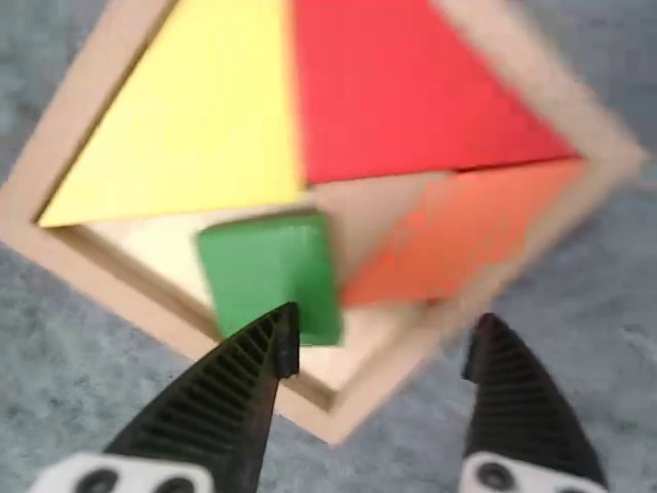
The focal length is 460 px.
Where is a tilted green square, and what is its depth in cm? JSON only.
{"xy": [269, 269], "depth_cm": 12.6}
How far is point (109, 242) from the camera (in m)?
0.13
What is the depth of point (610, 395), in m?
0.16
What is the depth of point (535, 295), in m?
0.14
